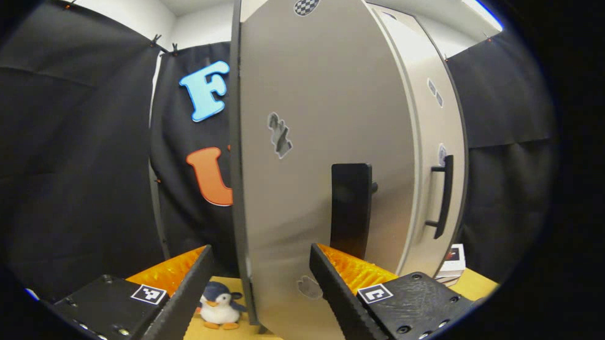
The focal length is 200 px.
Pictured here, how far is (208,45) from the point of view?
0.746 meters

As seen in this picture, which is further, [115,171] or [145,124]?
[145,124]

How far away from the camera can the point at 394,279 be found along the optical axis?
80 millimetres

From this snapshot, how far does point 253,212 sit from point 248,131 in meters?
0.144

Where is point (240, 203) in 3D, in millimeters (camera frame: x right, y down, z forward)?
(-97, 62, 299)

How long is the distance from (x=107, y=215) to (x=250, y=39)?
0.764 metres

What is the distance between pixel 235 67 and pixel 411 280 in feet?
1.215

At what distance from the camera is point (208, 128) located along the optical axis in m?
0.794

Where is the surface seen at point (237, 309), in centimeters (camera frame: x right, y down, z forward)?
(-16.9, 49.2, 43.3)

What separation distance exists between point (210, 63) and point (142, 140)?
541 millimetres

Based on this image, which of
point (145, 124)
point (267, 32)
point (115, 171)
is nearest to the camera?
point (267, 32)

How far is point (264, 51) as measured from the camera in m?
0.253

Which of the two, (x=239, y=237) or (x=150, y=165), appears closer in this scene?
(x=239, y=237)

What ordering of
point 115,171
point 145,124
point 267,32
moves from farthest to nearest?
point 145,124 → point 115,171 → point 267,32

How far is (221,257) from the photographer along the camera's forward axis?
0.826 m

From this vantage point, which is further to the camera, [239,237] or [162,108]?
[162,108]

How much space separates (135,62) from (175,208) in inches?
31.80

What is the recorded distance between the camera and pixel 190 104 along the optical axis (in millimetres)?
762

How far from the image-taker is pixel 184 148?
0.757 meters

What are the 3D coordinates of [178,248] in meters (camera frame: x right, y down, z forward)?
(-0.610, 0.470, 0.780)

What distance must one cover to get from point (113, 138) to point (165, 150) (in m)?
0.287

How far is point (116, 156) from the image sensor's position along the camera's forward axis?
47.7 cm

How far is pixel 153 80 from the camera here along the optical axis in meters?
0.659
